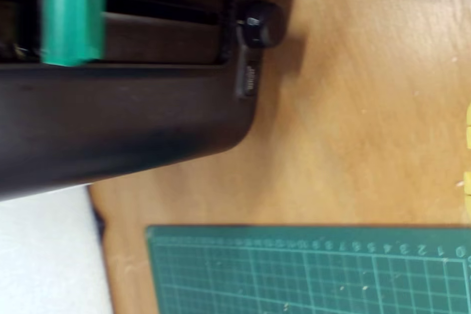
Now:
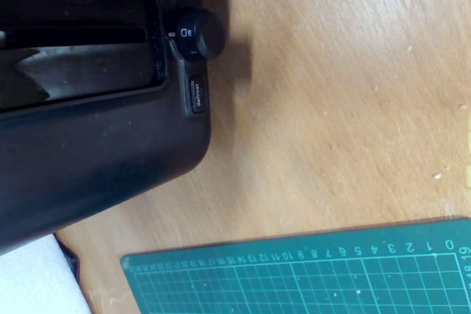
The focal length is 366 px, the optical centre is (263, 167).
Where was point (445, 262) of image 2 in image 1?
[453, 269]
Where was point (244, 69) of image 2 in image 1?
[294, 63]
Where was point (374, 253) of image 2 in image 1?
[386, 251]
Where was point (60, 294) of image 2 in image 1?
[82, 253]
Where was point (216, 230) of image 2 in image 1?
[240, 211]
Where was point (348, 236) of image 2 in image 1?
[364, 232]
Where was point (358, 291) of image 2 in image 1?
[364, 287]
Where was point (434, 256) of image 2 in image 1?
[444, 261]
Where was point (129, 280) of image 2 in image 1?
[149, 250]
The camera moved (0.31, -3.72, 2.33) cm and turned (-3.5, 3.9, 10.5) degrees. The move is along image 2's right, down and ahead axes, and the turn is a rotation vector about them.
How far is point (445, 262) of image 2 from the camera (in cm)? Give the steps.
Same point in image 1: (453, 269)
Lens distortion: small
Without the rotation = (453, 269) rotated by (3.5, -3.9, -10.5) degrees = (433, 210)
Shift in y = 210 - 262 = -52 px
Pixels from centre = 210 - 167 = 43 px
Depth = (focal length * move down - pixels from centre * move ahead) / shift = (366 * (-3.72) - 43 * 2.33) / (-52) = (-1361.52 - 100.19) / (-52) = -1461.71 / (-52) = 28.1 cm
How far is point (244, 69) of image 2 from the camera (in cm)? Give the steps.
Same point in image 1: (294, 63)
Lens distortion: small
Without the rotation = (294, 63) rotated by (3.5, -3.9, -10.5) degrees = (248, 37)
Shift in y = 37 - 69 = -32 px
Pixels from centre = 37 - 167 = -130 px
Depth = (focal length * move down - pixels from centre * move ahead) / shift = (366 * (-3.72) - (-130) * 2.33) / (-32) = (-1361.52 - (-302.9)) / (-32) = -1058.62 / (-32) = 33.1 cm
